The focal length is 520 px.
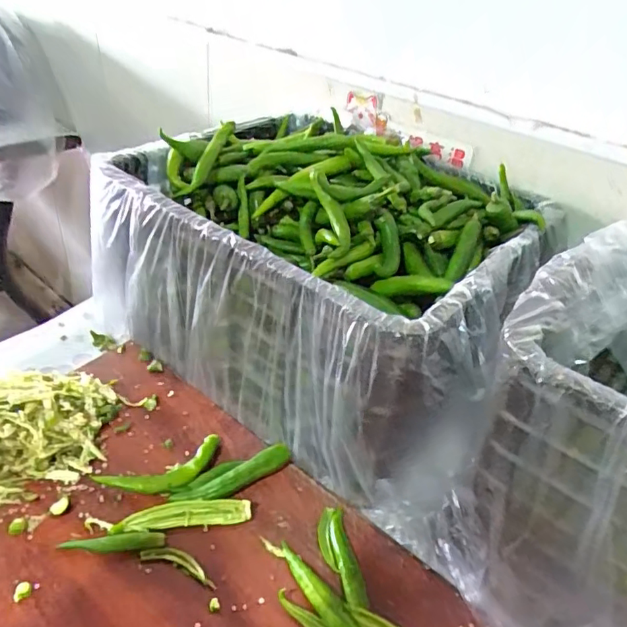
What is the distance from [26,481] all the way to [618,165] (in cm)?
74.3

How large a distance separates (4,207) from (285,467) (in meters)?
0.950

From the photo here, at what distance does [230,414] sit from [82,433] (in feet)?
0.550

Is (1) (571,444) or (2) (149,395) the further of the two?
(2) (149,395)

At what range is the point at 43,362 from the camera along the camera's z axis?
688 millimetres

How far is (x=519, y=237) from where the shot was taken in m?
0.553

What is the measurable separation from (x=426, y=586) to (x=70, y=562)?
34.3cm

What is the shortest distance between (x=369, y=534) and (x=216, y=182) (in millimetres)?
436

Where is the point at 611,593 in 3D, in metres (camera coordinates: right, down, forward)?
(0.234, 0.220, 0.408)

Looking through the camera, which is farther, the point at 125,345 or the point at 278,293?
the point at 125,345

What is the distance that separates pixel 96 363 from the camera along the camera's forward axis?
2.258 ft

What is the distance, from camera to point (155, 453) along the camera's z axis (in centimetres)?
59.8

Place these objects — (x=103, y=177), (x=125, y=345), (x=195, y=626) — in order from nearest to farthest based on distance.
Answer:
(x=195, y=626) → (x=103, y=177) → (x=125, y=345)

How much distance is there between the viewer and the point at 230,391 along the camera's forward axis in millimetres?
644

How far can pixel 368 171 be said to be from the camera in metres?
0.625

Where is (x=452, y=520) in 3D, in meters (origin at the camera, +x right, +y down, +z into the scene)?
(0.135, 0.201, 0.505)

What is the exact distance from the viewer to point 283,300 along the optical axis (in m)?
0.488

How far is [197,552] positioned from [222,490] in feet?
0.215

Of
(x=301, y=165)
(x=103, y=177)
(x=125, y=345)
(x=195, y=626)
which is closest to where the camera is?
(x=195, y=626)

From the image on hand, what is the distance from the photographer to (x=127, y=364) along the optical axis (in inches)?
27.07

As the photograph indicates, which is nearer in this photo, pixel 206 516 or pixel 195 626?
pixel 195 626

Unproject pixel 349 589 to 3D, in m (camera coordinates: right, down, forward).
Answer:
(0.034, 0.263, 0.495)

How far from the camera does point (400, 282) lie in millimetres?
557
